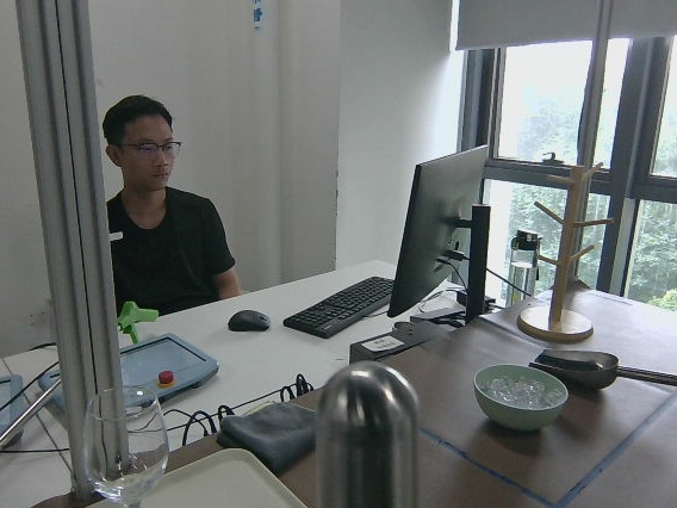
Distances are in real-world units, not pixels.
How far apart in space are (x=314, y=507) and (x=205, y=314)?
36.10 inches

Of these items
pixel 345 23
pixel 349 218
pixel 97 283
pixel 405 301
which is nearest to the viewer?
pixel 97 283

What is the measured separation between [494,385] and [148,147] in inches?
46.41

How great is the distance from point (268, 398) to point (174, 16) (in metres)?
2.12

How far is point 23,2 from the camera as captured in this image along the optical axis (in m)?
0.51

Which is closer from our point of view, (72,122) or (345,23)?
(72,122)

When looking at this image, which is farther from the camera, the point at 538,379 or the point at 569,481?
the point at 538,379

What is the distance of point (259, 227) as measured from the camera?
2.88 metres

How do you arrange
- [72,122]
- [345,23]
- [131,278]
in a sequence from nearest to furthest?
[72,122] < [131,278] < [345,23]

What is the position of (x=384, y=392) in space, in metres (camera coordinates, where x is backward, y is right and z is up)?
(-0.132, 0.011, -0.033)

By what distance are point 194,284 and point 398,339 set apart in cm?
80.7

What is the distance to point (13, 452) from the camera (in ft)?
3.00

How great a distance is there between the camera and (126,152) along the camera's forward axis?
1581 millimetres

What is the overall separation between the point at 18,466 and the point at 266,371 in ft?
1.59

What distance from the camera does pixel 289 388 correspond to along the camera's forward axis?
1.00 metres

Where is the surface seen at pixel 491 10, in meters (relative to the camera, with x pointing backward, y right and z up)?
(-2.690, 0.741, 1.181)

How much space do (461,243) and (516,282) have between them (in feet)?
0.59

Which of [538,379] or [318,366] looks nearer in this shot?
[538,379]

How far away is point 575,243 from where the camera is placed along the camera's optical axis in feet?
3.99

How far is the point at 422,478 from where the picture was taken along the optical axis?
713 millimetres

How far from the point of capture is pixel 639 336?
3.740 ft

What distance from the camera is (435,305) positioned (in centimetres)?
156.0

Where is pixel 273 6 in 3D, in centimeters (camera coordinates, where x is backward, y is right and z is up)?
(-250.1, -29.4, 112.1)
